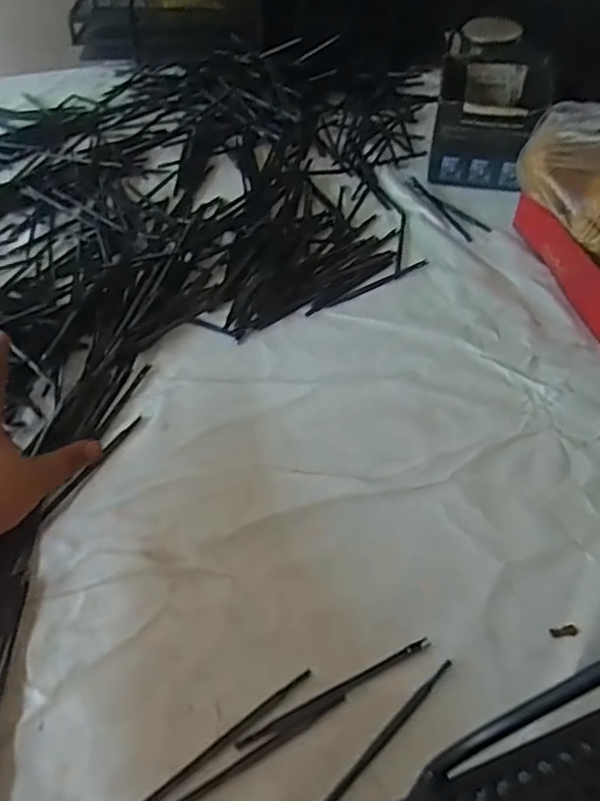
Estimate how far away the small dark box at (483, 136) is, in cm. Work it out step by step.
Edges: (491, 60), (492, 190)
Real span ~ 16.5 cm
Span in pixels = sqrt((492 - 491)**2 + (190 - 60)**2) = 130 px
Focal length ~ 610 px
Depth = focal length * real span / span in pixels = 610 * 16.5 / 130 = 77.4 cm
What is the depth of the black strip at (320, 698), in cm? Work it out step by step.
Edges: (237, 748), (427, 639)
Real span ~ 13.9 cm
Span in pixels = sqrt((427 - 237)**2 + (748 - 639)**2) = 219 px
Depth = focal length * real span / span in pixels = 610 * 13.9 / 219 = 38.7 cm
